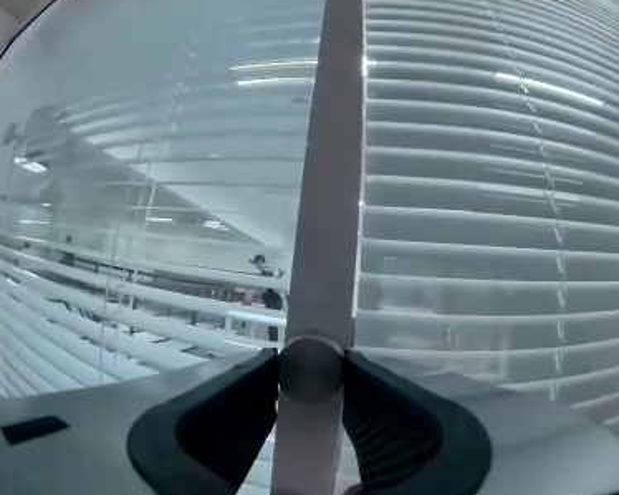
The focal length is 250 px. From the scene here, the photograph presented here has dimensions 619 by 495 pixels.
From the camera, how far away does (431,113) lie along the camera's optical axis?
0.440 feet

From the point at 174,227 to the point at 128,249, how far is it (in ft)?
0.16

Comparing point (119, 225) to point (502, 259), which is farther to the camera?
point (119, 225)

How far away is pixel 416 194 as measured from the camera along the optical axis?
0.13 metres

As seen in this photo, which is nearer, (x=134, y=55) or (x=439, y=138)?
(x=439, y=138)

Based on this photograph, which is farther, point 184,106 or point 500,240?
point 184,106

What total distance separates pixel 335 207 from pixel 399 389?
0.08m

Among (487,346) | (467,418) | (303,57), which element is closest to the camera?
(467,418)

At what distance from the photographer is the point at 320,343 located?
0.365 ft

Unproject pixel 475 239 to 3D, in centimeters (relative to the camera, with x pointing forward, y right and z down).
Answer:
(12.2, 9.0, -0.3)

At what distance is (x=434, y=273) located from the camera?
12.4 centimetres

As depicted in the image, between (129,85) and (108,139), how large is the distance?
68mm

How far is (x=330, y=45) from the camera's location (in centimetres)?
12.8

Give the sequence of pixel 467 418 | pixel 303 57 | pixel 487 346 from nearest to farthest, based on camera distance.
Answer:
pixel 467 418 < pixel 487 346 < pixel 303 57

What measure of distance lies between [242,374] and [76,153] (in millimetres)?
301

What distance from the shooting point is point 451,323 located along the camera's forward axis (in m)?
0.12

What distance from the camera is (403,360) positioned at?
12.8 cm

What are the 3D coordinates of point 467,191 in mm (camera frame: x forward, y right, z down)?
(125, 89, -30)

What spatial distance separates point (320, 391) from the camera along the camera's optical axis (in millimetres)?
111

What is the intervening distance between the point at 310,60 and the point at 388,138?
0.10 metres

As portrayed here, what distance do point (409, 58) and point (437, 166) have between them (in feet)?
0.29

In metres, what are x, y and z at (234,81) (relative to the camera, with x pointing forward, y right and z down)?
(0.179, -0.064, -0.139)

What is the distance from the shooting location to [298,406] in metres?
0.11
